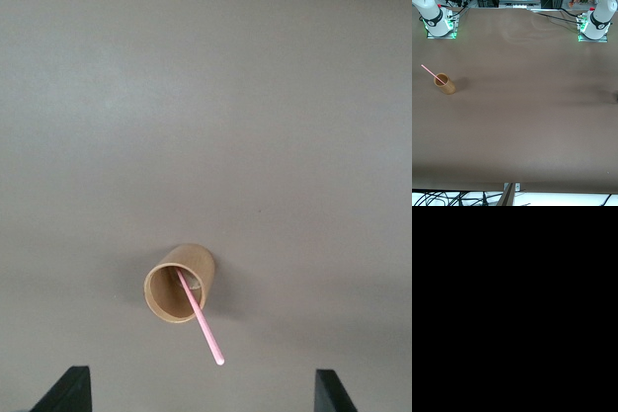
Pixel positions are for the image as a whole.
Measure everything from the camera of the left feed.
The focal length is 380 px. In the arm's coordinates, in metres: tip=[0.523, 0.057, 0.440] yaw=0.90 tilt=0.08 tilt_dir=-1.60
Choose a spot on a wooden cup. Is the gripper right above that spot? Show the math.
Wooden cup: pixel (176, 284)
Going straight down, the gripper lands at: (239, 231)
Error right in the image: about -0.095 m
Error up in the image: about -0.078 m
Image right, in the arm's axes = (cos(yaw), sin(yaw)) = (cos(0.90), sin(0.90)) = (0.622, 0.783)
Image up, in the arm's axes = (-sin(yaw), cos(yaw)) = (-0.783, 0.622)
Move = error right * image right + error up * image up = -0.095 * (0.622, 0.783) + (-0.078) * (-0.783, 0.622) = (0.002, -0.123) m
Goal = tip + move = (0.523, 0.057) + (0.002, -0.123) = (0.525, -0.066) m
Length of the move = sqrt(0.002^2 + (-0.123)^2) = 0.123 m
Lined up (within 0.02 m)? 0.123 >= 0.02, so no
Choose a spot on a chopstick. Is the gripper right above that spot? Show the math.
Chopstick: pixel (201, 321)
Going straight down, the gripper lands at: (239, 231)
Error right in the image: about -0.042 m
Error up in the image: about -0.091 m
Image right, in the arm's axes = (cos(yaw), sin(yaw)) = (cos(0.90), sin(0.90)) = (0.622, 0.783)
Image up, in the arm's axes = (-sin(yaw), cos(yaw)) = (-0.783, 0.622)
Move = error right * image right + error up * image up = -0.042 * (0.622, 0.783) + (-0.091) * (-0.783, 0.622) = (0.045, -0.089) m
Goal = tip + move = (0.523, 0.057) + (0.045, -0.089) = (0.568, -0.032) m
Length of the move = sqrt(0.045^2 + (-0.089)^2) = 0.100 m
Lined up (within 0.02 m)? 0.100 >= 0.02, so no
